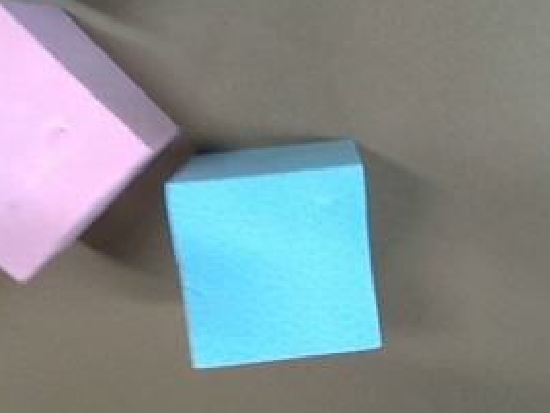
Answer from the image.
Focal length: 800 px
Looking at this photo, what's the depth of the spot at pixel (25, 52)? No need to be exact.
24 cm.
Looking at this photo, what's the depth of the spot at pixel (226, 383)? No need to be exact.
32 cm.
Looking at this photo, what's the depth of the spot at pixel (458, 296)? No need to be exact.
31 cm.
